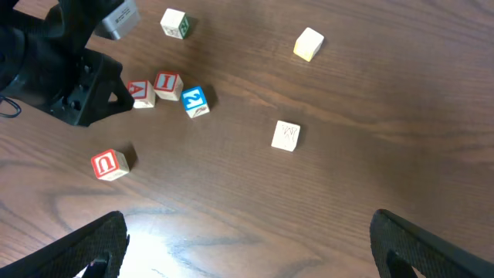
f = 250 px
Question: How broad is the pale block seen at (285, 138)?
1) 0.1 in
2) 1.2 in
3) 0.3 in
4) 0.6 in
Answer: 2) 1.2 in

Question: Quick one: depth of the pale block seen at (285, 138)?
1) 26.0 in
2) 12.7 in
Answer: 2) 12.7 in

